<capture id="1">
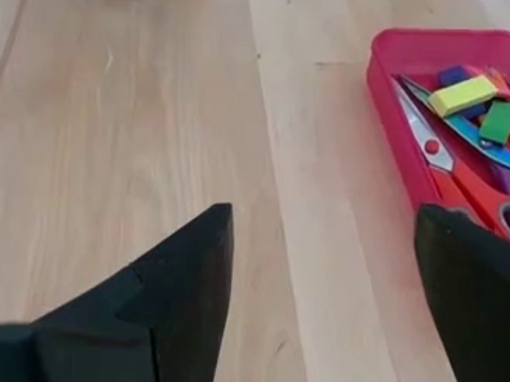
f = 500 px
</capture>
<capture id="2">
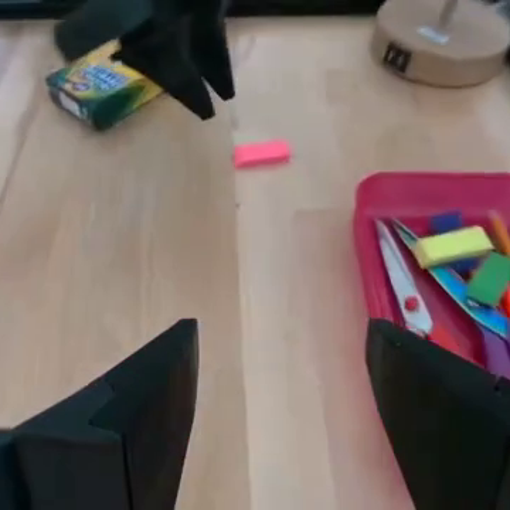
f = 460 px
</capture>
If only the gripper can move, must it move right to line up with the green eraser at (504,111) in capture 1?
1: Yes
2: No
1
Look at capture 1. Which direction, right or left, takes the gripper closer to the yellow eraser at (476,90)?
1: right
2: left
1
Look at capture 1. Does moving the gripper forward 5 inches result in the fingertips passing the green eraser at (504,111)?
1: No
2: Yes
1
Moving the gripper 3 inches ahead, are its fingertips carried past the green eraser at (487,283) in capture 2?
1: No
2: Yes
1
